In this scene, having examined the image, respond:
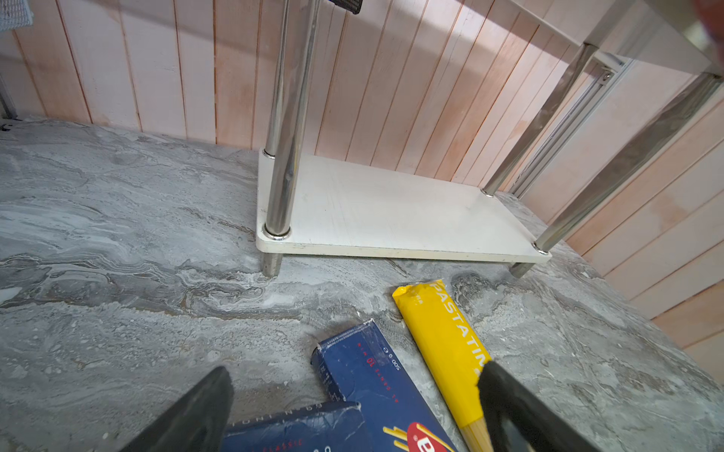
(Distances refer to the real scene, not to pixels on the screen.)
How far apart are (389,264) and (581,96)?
2.505 ft

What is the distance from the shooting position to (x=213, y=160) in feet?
1.44

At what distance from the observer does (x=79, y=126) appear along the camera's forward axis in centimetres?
38.9

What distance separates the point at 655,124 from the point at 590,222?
468mm

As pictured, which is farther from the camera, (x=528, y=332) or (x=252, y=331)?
(x=528, y=332)

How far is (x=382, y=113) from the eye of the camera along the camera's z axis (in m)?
0.58

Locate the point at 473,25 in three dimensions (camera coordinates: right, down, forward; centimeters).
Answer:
(24.4, -39.9, 51.7)

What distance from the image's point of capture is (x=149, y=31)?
383 millimetres

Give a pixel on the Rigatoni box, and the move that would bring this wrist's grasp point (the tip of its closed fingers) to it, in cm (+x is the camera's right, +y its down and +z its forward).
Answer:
[298, 430], offset (-3.5, 6.6, 6.6)

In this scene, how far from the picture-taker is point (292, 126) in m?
0.20

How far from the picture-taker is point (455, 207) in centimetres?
46.1

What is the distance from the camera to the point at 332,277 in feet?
1.12

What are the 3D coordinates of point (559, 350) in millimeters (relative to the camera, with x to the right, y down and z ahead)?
(313, 167, 387)

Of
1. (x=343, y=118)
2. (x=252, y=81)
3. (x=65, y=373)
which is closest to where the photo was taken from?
(x=65, y=373)

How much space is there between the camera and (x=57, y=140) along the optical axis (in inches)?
13.96

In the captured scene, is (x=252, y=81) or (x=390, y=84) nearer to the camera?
(x=252, y=81)

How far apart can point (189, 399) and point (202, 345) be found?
0.19m

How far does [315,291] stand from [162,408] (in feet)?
0.55
